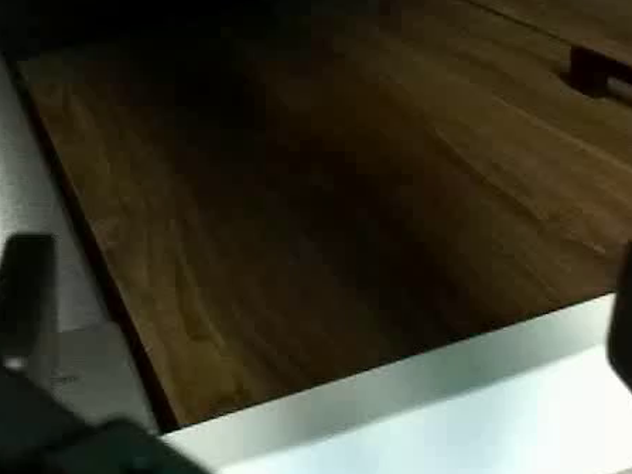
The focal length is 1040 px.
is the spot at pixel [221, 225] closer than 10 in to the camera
No

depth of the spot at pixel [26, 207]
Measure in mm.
752 mm

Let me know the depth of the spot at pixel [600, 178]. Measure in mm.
714 mm

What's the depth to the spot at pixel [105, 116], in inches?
36.7 in

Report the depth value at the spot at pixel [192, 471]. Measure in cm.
9.2 cm

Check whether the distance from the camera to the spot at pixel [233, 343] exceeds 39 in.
No

